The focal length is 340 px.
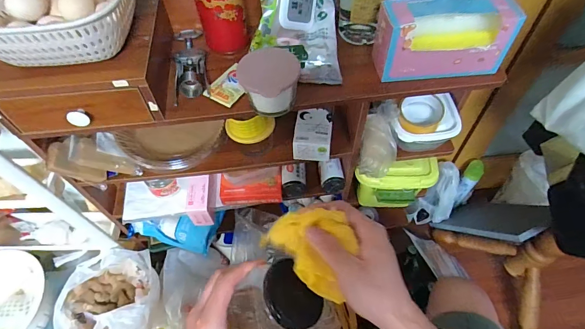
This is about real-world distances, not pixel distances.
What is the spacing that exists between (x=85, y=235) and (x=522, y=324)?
1.30 metres

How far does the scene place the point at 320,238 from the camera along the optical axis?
344 mm

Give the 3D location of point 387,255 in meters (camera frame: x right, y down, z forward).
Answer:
(0.097, 0.094, 0.353)

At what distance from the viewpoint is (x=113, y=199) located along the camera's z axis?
0.85 meters

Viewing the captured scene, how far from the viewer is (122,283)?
3.101ft

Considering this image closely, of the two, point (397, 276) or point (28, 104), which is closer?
point (397, 276)

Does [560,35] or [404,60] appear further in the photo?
[560,35]

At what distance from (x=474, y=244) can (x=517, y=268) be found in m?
0.14

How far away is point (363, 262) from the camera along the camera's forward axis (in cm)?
33.9

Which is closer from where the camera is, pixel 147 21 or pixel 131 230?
pixel 147 21

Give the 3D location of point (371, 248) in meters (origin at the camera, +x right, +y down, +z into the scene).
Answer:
(0.080, 0.085, 0.349)

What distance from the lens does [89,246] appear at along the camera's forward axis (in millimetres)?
891

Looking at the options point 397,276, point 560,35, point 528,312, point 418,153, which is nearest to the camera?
point 397,276

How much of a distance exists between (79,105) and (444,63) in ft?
1.86

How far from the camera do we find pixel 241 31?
24.44 inches

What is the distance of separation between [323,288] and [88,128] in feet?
1.43

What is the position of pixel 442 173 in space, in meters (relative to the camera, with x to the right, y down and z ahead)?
(0.480, 0.029, 1.100)

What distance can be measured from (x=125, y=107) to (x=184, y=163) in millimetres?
203

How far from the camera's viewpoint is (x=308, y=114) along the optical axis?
2.286 ft

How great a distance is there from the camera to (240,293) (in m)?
0.35

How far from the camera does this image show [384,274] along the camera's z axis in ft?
1.12

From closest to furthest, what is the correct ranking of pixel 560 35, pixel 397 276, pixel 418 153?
pixel 397 276 < pixel 418 153 < pixel 560 35

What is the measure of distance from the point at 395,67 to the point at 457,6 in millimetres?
134
